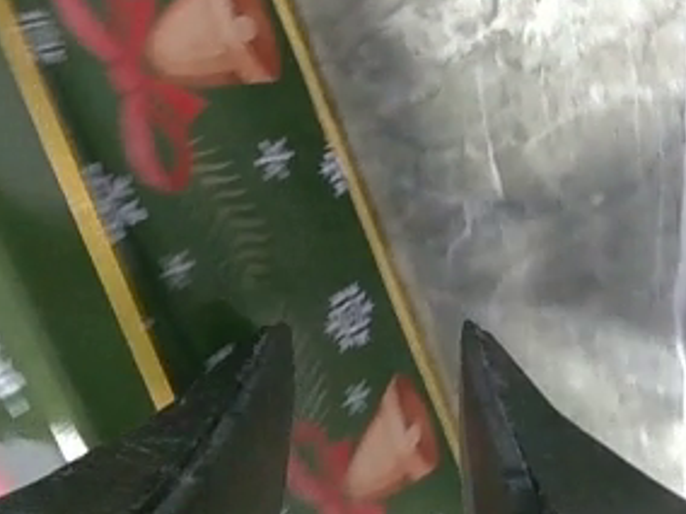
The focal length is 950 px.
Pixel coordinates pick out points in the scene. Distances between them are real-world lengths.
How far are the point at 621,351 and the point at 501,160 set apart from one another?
0.115 ft

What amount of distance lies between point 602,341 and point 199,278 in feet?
0.20

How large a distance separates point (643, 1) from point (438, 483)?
0.327 ft

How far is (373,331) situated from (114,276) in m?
0.05

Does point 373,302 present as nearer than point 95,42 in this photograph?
No

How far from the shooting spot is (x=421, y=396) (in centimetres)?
17.4

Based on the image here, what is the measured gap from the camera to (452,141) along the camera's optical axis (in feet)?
0.48

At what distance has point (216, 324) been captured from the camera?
142 millimetres

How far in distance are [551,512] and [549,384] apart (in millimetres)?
85

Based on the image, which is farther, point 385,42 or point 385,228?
point 385,228

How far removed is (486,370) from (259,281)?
4.2 cm

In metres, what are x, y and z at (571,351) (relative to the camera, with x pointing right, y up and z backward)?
(0.037, -0.015, -0.152)

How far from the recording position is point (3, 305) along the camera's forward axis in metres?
0.13

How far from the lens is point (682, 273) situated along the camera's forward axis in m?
0.13

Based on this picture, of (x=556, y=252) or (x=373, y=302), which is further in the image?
(x=373, y=302)

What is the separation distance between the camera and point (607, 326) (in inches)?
5.66

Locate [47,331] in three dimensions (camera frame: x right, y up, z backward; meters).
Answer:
(-0.038, -0.010, -0.127)

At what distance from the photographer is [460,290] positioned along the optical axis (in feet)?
0.54

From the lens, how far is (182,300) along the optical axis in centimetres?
13.8

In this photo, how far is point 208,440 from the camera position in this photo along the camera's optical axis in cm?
10.0

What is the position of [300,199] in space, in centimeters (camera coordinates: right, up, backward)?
(-0.7, 0.9, -15.3)
